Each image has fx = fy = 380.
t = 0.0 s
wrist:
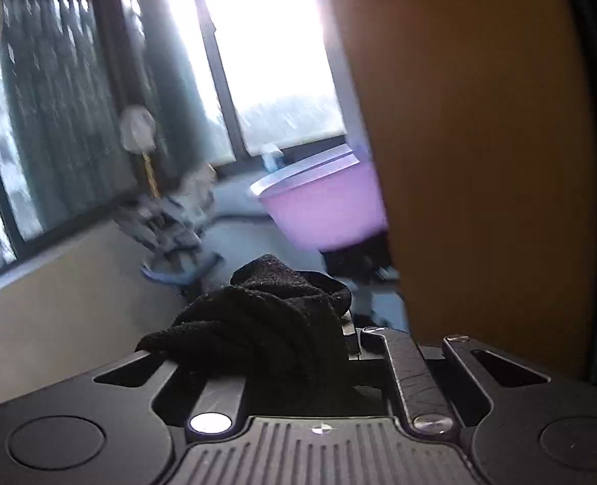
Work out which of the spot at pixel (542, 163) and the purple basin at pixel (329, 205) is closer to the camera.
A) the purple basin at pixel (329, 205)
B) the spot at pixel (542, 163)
B
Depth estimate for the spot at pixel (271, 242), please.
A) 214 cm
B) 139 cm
B
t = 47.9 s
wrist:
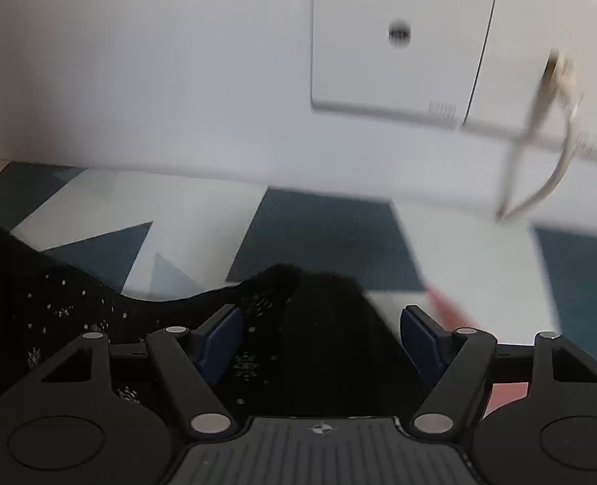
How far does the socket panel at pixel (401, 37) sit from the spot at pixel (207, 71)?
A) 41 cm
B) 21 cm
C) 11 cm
C
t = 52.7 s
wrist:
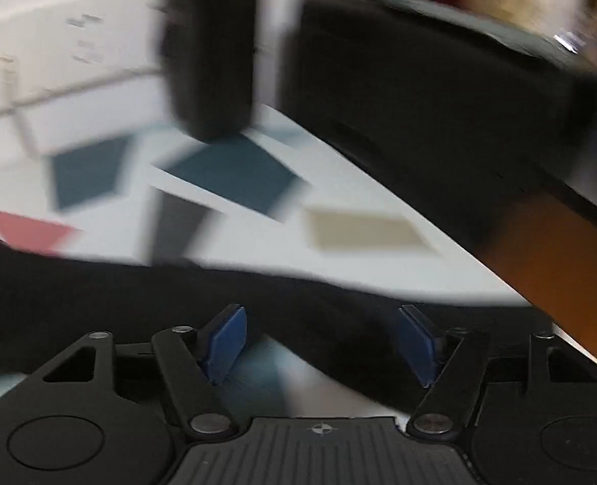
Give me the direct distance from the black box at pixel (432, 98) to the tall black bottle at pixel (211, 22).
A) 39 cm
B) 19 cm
B
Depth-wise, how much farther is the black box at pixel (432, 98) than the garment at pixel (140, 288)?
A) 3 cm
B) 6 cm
B
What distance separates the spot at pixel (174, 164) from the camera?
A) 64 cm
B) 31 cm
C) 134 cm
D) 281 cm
B
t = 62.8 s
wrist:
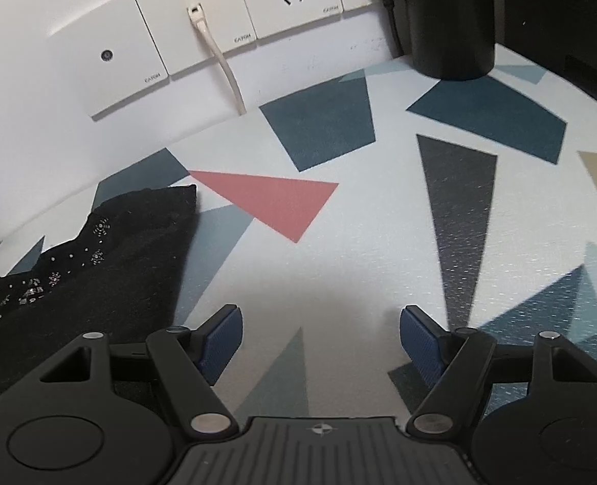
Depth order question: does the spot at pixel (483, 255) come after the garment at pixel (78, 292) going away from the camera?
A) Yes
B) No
B
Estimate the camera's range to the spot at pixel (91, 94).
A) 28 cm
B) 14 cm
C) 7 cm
A
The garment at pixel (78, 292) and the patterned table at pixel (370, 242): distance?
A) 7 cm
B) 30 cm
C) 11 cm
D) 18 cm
D
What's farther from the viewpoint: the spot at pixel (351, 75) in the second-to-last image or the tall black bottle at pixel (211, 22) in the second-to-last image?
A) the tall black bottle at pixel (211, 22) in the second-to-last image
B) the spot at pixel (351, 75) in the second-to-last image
B
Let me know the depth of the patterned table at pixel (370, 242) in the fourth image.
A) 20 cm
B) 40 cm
A
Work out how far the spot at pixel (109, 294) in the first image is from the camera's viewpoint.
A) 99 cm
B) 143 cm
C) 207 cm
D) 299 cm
B
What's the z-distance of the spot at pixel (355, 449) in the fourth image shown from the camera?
5 cm.
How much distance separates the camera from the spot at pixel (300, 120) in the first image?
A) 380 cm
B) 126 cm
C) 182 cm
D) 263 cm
B
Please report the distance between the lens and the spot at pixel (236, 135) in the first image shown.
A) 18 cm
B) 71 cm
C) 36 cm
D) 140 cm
D
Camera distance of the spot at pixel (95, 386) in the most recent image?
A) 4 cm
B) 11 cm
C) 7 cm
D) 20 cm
C
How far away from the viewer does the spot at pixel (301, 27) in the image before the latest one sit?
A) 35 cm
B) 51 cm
A
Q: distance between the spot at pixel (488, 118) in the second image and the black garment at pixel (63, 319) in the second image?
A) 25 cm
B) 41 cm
A
